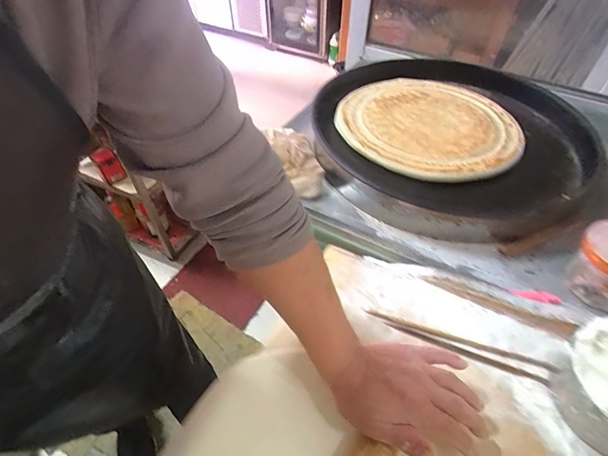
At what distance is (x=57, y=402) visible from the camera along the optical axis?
47.7 cm

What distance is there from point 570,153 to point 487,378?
1.692 feet

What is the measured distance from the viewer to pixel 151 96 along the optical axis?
22.6cm

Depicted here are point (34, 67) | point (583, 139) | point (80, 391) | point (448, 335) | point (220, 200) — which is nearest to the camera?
point (34, 67)

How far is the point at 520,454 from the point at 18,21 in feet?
1.769

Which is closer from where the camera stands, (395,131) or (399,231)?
(399,231)

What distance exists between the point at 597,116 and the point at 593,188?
25.9 cm

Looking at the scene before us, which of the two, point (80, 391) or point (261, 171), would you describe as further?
point (80, 391)

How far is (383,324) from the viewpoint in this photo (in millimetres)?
463

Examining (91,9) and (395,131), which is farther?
(395,131)

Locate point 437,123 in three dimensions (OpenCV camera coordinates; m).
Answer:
(0.283, -0.220, 0.721)

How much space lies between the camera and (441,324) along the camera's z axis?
0.460 metres

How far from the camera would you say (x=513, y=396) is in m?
0.397

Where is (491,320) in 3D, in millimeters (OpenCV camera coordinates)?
(253, 124, 461)

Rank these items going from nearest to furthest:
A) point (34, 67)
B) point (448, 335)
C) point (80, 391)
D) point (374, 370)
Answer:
point (34, 67)
point (374, 370)
point (448, 335)
point (80, 391)

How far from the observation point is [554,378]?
0.400m

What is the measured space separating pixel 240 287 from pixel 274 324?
0.223 m

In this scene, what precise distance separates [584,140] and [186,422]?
817 mm

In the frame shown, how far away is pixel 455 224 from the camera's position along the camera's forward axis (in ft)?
1.753

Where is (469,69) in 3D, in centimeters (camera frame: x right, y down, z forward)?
(40.1, -38.3, 82.6)

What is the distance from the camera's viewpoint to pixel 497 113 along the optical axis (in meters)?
0.730

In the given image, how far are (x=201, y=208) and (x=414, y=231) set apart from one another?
0.402 meters

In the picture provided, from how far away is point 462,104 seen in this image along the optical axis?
29.89 inches
